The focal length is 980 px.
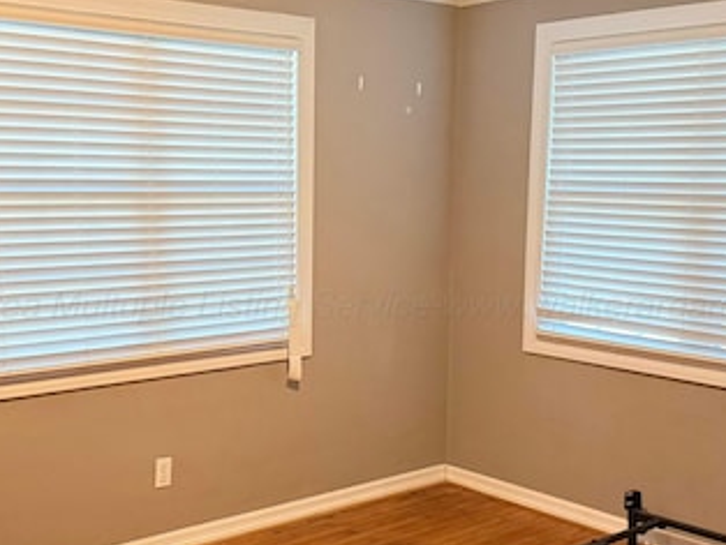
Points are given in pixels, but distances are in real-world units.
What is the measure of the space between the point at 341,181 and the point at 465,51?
984 mm

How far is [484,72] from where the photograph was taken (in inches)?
191

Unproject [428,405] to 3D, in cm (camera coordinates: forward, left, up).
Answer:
(506, -34, -69)

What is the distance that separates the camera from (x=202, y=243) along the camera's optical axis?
413 centimetres

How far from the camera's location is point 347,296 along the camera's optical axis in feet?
15.3

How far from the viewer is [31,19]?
3518 mm

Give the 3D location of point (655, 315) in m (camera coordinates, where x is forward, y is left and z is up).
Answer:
(4.25, -1.25, -0.19)

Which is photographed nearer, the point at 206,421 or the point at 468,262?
the point at 206,421

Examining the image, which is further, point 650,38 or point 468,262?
point 468,262

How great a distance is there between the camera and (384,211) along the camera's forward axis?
4.75 meters

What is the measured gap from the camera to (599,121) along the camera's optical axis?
441 cm

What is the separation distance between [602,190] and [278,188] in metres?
1.44

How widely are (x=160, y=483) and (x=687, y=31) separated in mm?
2855

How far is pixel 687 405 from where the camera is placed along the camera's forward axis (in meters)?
4.13

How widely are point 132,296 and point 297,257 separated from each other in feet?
2.74

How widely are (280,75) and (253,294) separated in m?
0.97

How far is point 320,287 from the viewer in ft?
14.9

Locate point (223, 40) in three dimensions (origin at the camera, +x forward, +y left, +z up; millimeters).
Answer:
(4068, 585, 964)

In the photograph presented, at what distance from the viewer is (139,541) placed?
3.98 metres

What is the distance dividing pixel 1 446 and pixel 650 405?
8.81 feet
